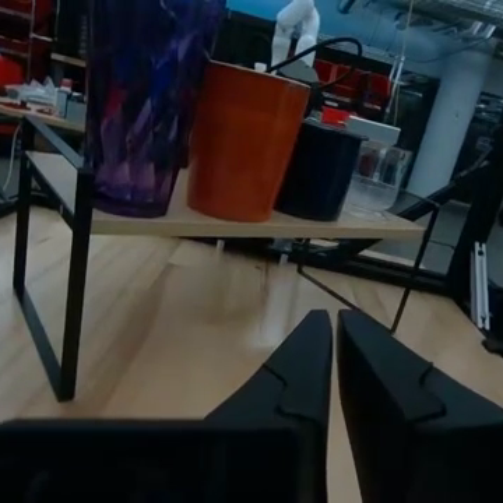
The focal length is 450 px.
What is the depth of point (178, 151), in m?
0.329
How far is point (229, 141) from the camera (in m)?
0.349
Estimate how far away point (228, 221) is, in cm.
37.5
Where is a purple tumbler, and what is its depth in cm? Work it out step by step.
Pixel: (151, 37)
Opposite edges: (88, 106), (194, 109)
Apparent span = √((194 − 88)² + (109 − 106)²) = 106 px
Real span ≈ 6.9 cm
Depth = focal length × real span ÷ apparent span = 450 × 6.9 ÷ 106 = 29.3 cm
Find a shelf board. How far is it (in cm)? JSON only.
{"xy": [183, 224], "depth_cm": 34.4}
